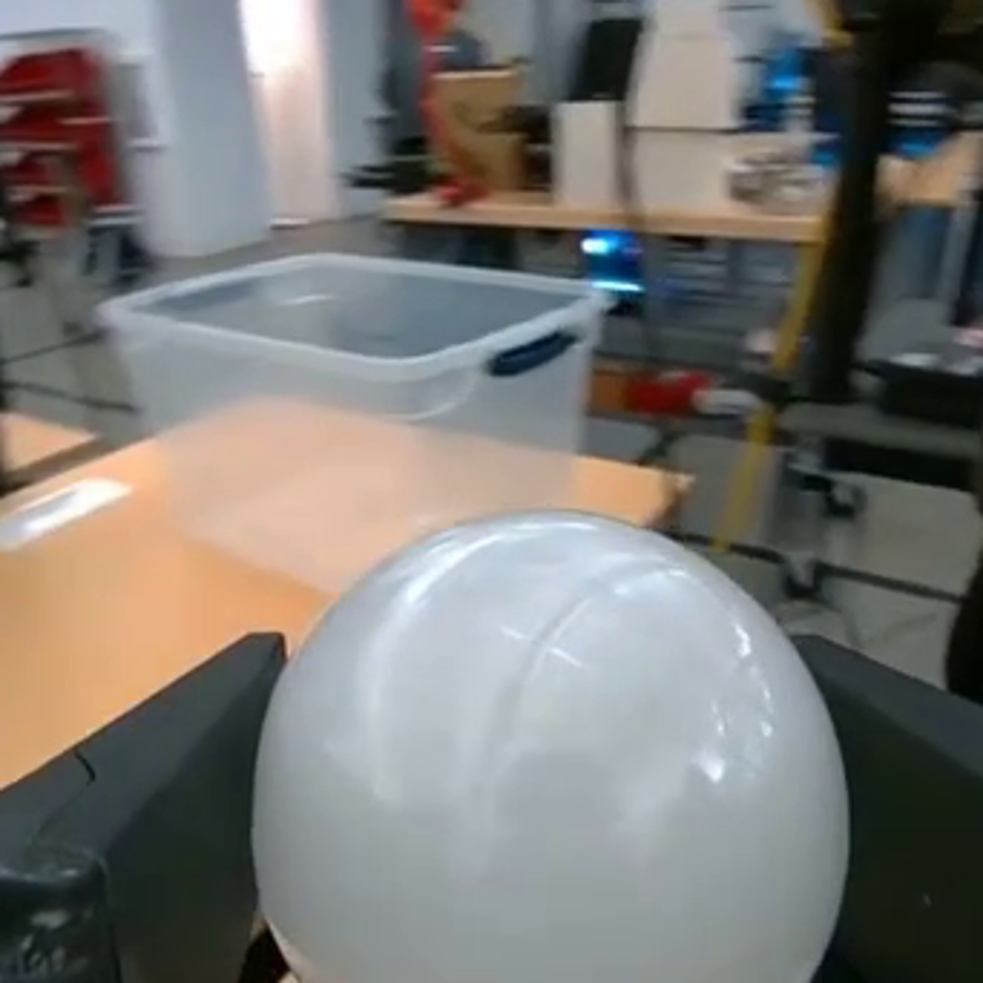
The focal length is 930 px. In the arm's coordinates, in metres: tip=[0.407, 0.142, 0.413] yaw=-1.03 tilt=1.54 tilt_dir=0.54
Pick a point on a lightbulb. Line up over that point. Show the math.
Lightbulb: pixel (547, 774)
Spot straight below the gripper: (547, 688)
Gap right in the picture ≈ -0.001 m
Gap up in the picture ≈ -0.025 m
Picture right, in the arm's axes = (cos(yaw), sin(yaw)) = (cos(-1.03), sin(-1.03)) = (0.515, -0.857)
Picture up, in the arm's axes = (-sin(yaw), cos(yaw)) = (0.857, 0.515)
Move = gap right * picture right + gap up * picture up = -0.001 * (0.515, -0.857) + (-0.025) * (0.857, 0.515) = (-0.022, -0.012) m
New position = tip + move = (0.407, 0.142) + (-0.022, -0.012) = (0.385, 0.130) m
Length of the move = sqrt((-0.022)^2 + (-0.012)^2) = 0.025 m
Lined up to begin with (within 0.02 m)? 0.025 >= 0.02, so no
